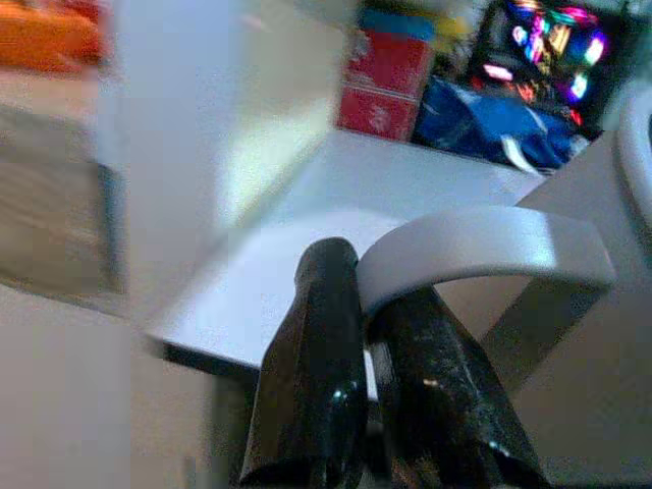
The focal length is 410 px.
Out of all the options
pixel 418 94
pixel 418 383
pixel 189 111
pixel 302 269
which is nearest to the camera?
pixel 418 383

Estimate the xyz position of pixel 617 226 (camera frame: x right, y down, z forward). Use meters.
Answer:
(0.046, -0.002, 0.065)

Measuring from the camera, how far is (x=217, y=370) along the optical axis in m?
0.241

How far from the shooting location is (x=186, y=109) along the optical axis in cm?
30.0

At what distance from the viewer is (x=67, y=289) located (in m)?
0.403

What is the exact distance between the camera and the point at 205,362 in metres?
0.241

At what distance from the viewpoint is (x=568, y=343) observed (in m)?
0.071

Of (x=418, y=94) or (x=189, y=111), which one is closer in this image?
(x=189, y=111)

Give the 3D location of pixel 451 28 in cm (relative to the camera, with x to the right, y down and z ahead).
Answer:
(26.3, -45.7, 87.4)

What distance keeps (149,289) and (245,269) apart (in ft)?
0.382

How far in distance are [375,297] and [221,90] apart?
0.261 metres

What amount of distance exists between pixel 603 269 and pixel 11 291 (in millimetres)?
527

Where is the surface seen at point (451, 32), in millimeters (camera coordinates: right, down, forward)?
(264, -451, 880)

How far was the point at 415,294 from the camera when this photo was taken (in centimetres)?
6.8

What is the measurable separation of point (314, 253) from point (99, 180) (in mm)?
316

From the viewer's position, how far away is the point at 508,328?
8.2 cm

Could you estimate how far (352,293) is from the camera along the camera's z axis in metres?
0.068

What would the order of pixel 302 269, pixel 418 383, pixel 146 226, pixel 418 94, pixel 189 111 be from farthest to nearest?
pixel 418 94, pixel 146 226, pixel 189 111, pixel 302 269, pixel 418 383

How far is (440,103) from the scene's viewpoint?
86.2 cm

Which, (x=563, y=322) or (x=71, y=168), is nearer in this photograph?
(x=563, y=322)

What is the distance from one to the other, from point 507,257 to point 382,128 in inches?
33.66
